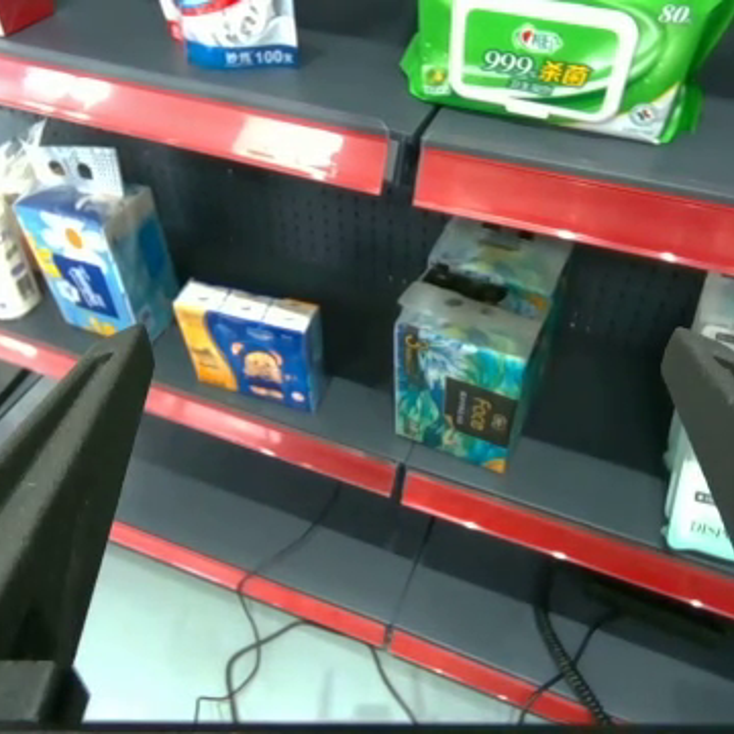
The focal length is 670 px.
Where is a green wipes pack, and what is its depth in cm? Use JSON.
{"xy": [582, 64], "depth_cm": 41.7}
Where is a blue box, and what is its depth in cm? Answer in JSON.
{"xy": [92, 235], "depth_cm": 72.6}
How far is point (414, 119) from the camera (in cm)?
47.1
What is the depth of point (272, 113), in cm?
47.9
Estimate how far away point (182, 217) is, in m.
0.984
